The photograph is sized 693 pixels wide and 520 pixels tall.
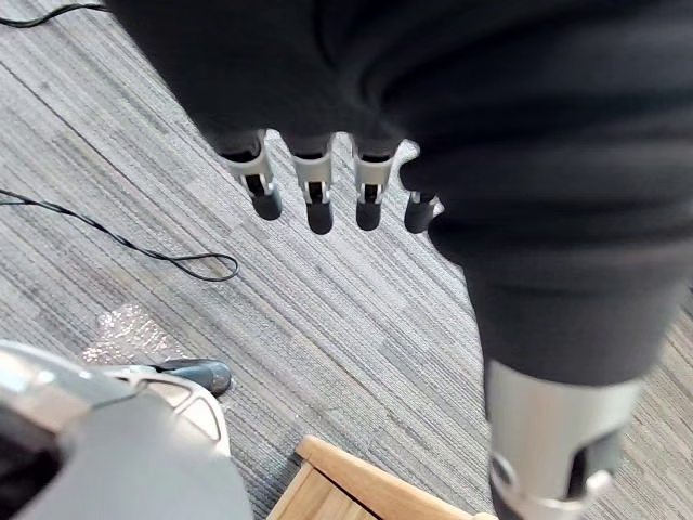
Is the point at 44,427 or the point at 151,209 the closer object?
the point at 44,427

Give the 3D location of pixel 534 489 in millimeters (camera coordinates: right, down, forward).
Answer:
(45, 55, 82)

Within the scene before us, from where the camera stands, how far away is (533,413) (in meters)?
0.07

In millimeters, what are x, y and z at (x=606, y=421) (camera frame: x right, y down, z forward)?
(54, 33, 70)

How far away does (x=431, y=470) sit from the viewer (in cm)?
67.0

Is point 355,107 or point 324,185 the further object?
point 324,185

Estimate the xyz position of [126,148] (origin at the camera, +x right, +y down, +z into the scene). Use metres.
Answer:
(-0.440, -0.233, 0.626)

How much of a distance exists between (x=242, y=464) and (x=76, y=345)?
13.18 inches

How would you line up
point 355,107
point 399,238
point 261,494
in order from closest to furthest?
point 355,107, point 261,494, point 399,238

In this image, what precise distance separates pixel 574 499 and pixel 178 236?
67.9cm

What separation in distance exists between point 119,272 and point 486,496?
33.51 inches

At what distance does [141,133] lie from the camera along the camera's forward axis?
64.3 centimetres

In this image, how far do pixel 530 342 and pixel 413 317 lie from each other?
69.6 centimetres

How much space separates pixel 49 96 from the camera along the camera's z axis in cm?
60.0

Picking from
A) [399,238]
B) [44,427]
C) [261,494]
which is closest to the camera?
[44,427]

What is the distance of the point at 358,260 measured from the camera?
2.423ft

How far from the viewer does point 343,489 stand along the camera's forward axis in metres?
0.40

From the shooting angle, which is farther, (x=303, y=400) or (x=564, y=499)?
(x=303, y=400)

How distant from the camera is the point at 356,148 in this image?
125 mm

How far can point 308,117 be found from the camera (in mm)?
75

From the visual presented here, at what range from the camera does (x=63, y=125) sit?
59.8cm

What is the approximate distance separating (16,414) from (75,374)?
0.02 metres

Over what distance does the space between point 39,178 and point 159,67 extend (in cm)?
72.6
